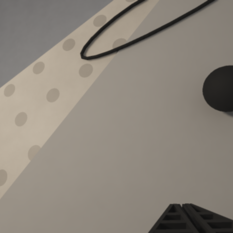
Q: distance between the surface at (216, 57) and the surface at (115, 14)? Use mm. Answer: 140 millimetres.
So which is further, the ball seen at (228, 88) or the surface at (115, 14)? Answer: The surface at (115, 14).
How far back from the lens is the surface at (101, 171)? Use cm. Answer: 20.2 centimetres.
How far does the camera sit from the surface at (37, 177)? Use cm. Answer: 22.3 centimetres.
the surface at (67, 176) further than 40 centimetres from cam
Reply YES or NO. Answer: NO.
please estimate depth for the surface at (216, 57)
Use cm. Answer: 20.0 centimetres.
